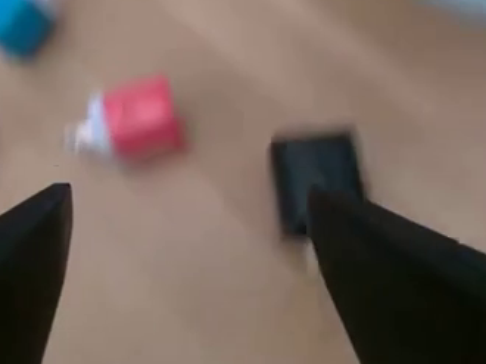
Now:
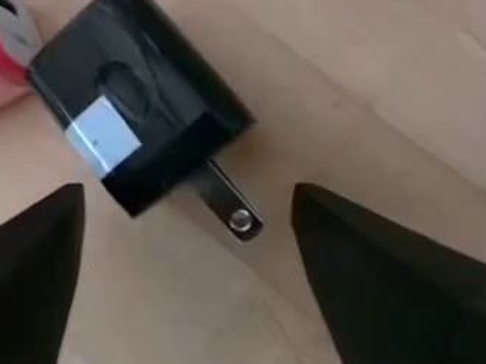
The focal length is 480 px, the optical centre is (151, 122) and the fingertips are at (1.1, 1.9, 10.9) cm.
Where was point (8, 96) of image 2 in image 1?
[161, 151]
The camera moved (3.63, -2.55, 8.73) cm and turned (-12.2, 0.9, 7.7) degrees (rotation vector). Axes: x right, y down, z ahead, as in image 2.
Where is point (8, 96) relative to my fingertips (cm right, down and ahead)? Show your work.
In image 1: (161, 151)
Lens distortion: small
Corrected for the turn = (161, 151) rotated by (12.2, -0.9, -7.7) degrees = (150, 47)
Parallax in x = 150 − 8 = 142 px
Pixels from centre = 150 − 151 = -1 px
Depth = (focal length × move right − pixels from centre × move ahead) / parallax = (480 × 3.63 − (-1) × 8.73) / 142 = (1742.4 − (-8.73)) / 142 = 1751.13 / 142 = 12.3 cm
Right of the camera = (x − centre x) × depth / focal length = (8 − 151) × 12.3 / 480 = -3.7 cm
Down from the camera = (y − centre y) × depth / focal length = (96 − 122) × 12.3 / 480 = -0.7 cm
From the fingertips = (right, down, depth) − fingertips = (-3.7, -0.7, 12.3) − (1.1, 1.9, 10.9) = (-4.8, -2.6, 1.4) cm
Between the fingers? no
